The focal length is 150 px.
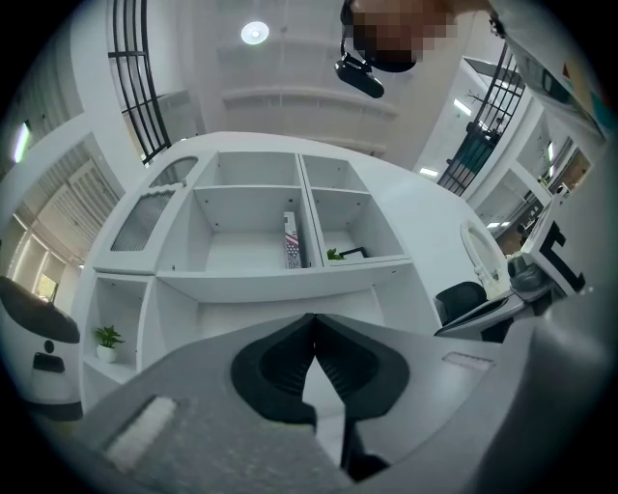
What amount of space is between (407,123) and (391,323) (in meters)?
5.231

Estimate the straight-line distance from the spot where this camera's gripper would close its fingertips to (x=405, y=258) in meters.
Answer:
0.393

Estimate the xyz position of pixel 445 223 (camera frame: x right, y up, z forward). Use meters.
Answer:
(1.092, 0.167, 0.921)

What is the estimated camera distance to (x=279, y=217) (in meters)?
0.589

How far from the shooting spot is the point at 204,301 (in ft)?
1.380

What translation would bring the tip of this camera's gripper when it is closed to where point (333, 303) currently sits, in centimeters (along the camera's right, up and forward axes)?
(8.2, -17.6, 42.5)

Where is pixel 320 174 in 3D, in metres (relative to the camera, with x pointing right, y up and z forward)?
(0.054, 0.385, 0.753)

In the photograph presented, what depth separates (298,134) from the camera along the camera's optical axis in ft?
12.106

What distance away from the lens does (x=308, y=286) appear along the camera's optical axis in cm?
39.0

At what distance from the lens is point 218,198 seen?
45.7 centimetres

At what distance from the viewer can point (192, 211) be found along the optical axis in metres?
0.410

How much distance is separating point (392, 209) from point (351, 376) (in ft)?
3.354

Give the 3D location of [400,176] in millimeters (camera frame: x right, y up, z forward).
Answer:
(910, 690, 1260)

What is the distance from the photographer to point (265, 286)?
34.4 centimetres

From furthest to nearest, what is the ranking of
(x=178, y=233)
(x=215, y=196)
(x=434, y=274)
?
(x=434, y=274), (x=215, y=196), (x=178, y=233)

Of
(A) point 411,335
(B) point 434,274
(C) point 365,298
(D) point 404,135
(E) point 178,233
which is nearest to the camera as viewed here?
(A) point 411,335

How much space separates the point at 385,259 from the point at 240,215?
1.760 feet

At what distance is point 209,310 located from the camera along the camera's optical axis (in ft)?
1.451

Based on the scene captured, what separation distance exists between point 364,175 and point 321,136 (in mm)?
3769

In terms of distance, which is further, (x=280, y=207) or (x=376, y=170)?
(x=376, y=170)

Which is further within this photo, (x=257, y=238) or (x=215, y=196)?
(x=257, y=238)

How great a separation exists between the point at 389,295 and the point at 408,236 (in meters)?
0.467

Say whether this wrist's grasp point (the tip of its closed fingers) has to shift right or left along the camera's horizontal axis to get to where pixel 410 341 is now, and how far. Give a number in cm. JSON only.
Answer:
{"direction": "right", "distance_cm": 4.5}

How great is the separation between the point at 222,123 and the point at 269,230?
4.526 m

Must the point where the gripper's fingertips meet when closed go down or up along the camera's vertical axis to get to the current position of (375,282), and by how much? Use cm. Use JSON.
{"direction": "down", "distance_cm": 8.4}

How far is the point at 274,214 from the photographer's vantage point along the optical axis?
0.572m

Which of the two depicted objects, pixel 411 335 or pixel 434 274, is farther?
pixel 434 274
